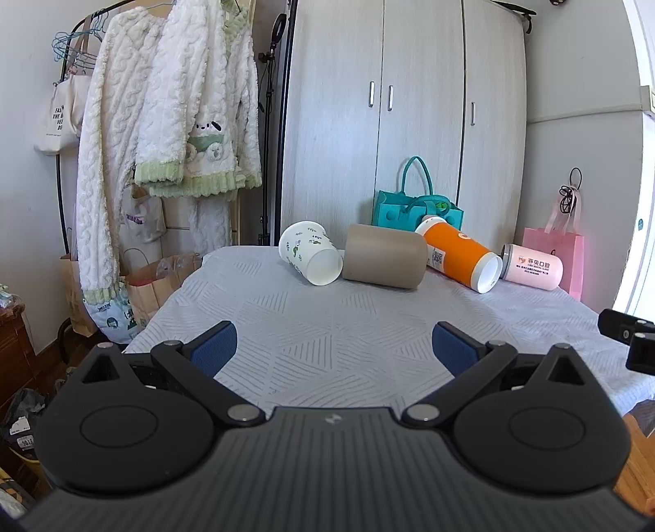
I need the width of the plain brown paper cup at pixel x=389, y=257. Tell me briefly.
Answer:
Just about 72 millimeters.
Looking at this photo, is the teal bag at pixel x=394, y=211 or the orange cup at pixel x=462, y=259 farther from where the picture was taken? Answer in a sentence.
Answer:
The more distant is the teal bag.
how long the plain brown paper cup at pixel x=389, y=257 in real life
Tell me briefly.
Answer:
About 102 millimeters, I think.
